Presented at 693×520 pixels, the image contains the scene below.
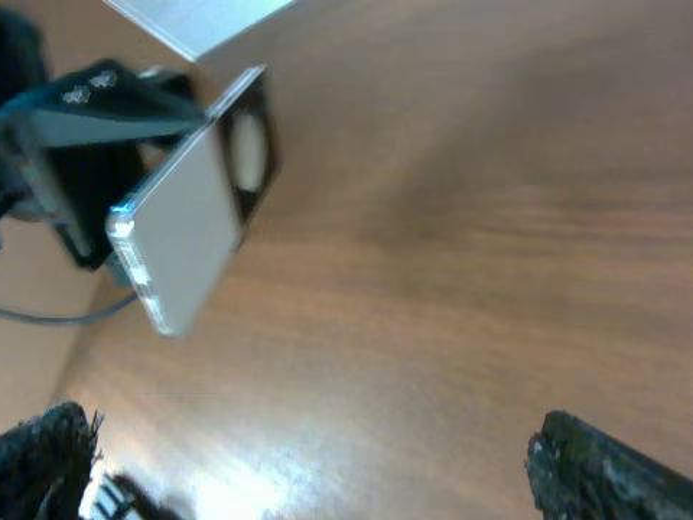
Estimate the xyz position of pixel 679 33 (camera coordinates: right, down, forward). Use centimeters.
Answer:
(21.0, -14.3, 30.8)

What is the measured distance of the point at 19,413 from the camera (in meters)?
0.79

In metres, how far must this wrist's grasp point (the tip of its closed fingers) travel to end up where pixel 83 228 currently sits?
0.22

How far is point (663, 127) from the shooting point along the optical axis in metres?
0.29

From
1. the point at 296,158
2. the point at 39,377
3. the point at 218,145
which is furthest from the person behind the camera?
the point at 39,377

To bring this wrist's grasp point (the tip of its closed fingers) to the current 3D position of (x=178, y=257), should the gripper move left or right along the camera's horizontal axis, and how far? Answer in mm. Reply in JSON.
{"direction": "left", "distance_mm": 71}

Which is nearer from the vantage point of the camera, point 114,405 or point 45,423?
point 45,423

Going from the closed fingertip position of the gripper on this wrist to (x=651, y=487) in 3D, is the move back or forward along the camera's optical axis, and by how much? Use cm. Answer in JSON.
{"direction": "back", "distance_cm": 2.8}

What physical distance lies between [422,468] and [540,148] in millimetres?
237

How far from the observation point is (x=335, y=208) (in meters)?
0.47

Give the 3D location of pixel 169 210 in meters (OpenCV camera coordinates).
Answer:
(-0.078, -0.022, 0.202)

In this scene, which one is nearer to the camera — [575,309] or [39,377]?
[575,309]

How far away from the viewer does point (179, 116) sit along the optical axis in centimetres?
21.4

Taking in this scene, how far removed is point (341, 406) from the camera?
37.5cm

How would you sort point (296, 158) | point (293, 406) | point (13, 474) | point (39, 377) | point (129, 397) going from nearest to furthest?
point (13, 474)
point (293, 406)
point (296, 158)
point (129, 397)
point (39, 377)

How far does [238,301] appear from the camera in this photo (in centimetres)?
52.2

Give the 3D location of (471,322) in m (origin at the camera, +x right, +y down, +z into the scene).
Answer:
(0.085, 0.043, 0.328)

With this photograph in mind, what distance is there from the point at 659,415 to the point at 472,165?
0.21m

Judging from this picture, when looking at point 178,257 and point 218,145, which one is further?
point 218,145

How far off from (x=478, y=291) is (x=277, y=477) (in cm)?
22.7

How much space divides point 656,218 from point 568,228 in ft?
0.15

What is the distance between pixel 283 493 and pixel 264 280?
0.21 m

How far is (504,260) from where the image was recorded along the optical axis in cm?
32.9

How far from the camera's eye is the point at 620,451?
0.08 metres

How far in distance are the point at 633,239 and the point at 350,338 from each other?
0.21 meters

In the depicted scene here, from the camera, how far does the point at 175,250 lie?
0.679ft

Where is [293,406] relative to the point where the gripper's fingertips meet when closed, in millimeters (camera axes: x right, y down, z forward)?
(-40, 94, 313)
